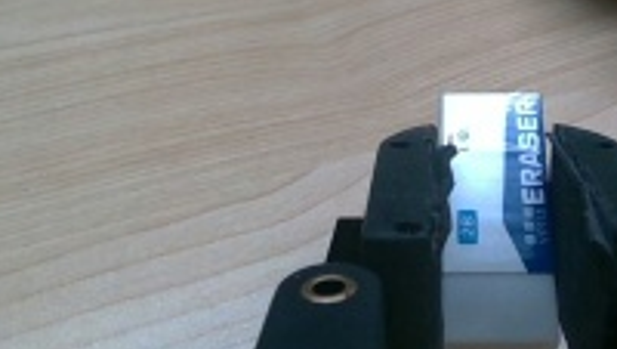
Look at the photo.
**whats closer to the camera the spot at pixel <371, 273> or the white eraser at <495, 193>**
The spot at pixel <371, 273>, it seems.

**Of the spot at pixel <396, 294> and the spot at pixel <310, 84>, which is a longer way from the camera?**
The spot at pixel <310, 84>, it's more distant.

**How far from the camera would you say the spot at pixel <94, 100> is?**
Its depth is about 20.7 cm.

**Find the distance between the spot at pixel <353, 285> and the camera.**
Close to 7.2 cm.

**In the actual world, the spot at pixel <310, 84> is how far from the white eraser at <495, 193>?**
My estimate is 10.3 cm.

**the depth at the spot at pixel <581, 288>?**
Somewhere near 8.1 cm.

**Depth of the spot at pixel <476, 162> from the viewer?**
The depth is 10.7 cm.

